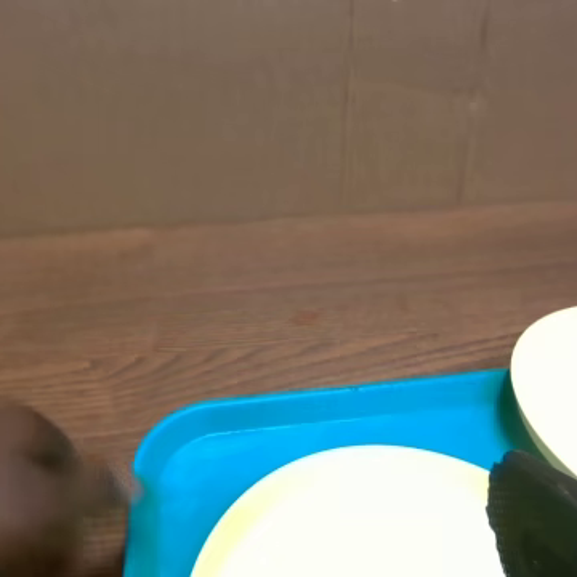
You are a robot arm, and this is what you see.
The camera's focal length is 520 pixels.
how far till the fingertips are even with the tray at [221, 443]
Around 0.174 m forward.
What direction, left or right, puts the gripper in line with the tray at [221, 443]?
Left, that's it.
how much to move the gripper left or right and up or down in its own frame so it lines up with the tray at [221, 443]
The gripper should go 0.010 m left and 0.153 m down.
